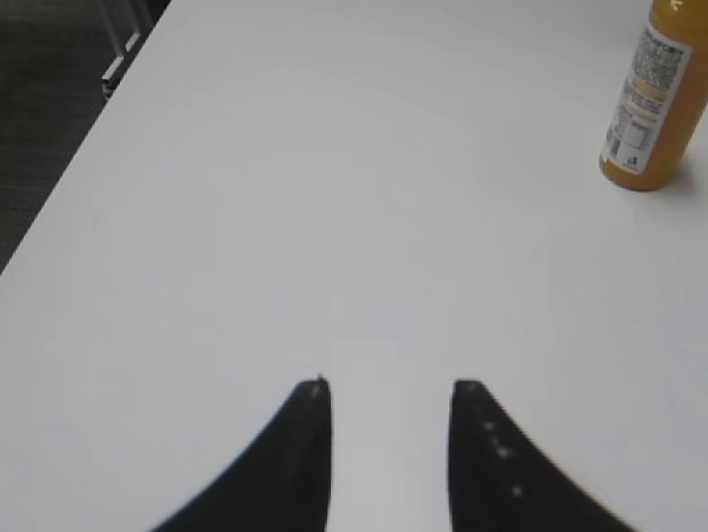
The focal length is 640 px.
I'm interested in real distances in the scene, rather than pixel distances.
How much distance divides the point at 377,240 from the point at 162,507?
21.4 cm

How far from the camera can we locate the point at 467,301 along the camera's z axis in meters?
0.42

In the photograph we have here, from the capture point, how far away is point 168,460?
14.35 inches

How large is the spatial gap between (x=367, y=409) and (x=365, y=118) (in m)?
0.27

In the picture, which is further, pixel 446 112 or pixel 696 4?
pixel 446 112

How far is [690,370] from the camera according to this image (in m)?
0.37

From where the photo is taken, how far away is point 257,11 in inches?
25.97

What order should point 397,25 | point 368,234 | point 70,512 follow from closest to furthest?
point 70,512 < point 368,234 < point 397,25

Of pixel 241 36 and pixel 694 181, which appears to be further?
pixel 241 36

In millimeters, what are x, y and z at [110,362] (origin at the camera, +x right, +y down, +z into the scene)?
(-150, 59, 407)

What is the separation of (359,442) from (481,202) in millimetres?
202

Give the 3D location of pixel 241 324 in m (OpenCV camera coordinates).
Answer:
(-0.072, 0.037, 0.418)

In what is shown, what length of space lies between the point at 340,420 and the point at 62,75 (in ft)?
5.22

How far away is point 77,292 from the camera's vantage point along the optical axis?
0.44m

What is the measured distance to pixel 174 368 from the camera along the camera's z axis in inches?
15.79

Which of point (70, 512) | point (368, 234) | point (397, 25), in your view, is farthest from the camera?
point (397, 25)

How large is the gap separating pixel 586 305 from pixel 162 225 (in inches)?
11.83

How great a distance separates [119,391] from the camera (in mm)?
394

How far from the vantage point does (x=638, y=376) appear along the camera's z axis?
14.72 inches

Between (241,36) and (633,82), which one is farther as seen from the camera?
(241,36)

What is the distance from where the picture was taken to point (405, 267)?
43.8cm

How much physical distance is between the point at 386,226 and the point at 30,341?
0.24 metres

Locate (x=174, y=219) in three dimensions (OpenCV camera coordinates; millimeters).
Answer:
(-132, -34, 482)
